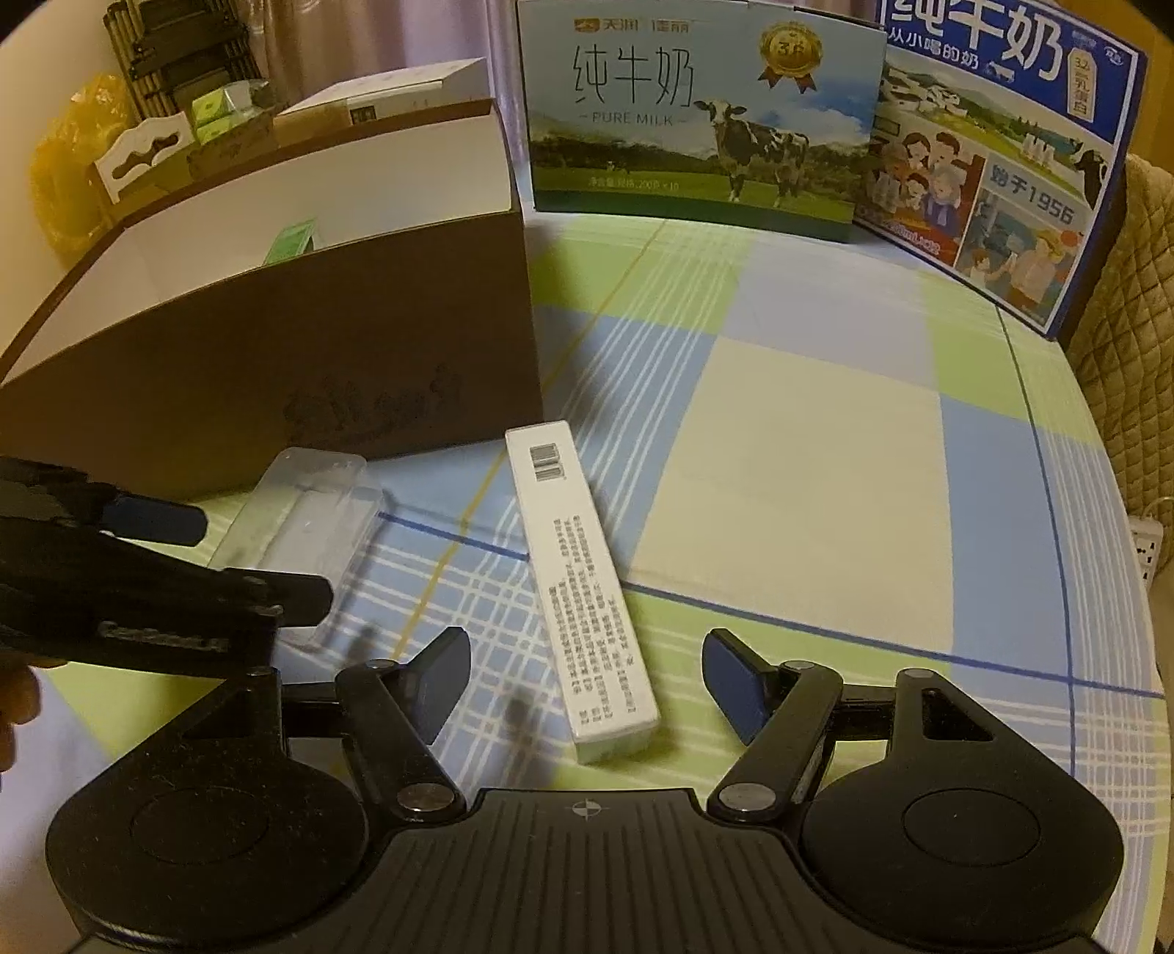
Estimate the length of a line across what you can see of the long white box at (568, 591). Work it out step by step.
Real size ≈ 2.7 cm
Edges: (538, 600), (618, 579)
Size in pixels = √((618 - 538)² + (600 - 579)²) = 83 px
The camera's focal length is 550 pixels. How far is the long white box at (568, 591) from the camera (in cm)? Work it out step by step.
Distance from the camera = focal length · real size / size in pixels = 550 · 2.7 / 83 = 17.9 cm
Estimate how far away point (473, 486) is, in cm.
25.4
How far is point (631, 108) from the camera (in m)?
0.339
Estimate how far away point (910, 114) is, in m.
0.303
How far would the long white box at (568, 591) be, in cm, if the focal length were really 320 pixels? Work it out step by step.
Distance from the camera = focal length · real size / size in pixels = 320 · 2.7 / 83 = 10.4 cm
